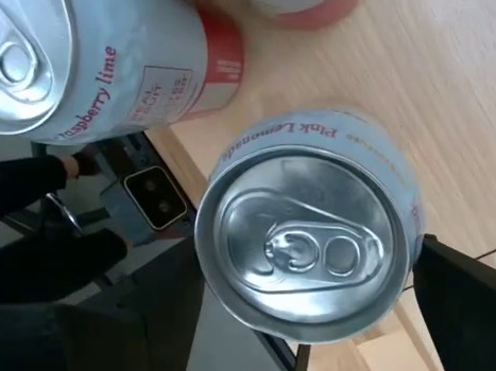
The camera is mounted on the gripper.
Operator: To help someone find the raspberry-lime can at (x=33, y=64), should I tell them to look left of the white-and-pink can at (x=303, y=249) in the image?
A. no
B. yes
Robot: B. yes
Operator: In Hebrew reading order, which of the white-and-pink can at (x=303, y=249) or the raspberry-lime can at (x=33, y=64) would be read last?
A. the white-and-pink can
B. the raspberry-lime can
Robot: B. the raspberry-lime can
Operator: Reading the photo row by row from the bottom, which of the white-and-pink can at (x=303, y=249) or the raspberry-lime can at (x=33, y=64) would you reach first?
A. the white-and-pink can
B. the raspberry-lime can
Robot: A. the white-and-pink can
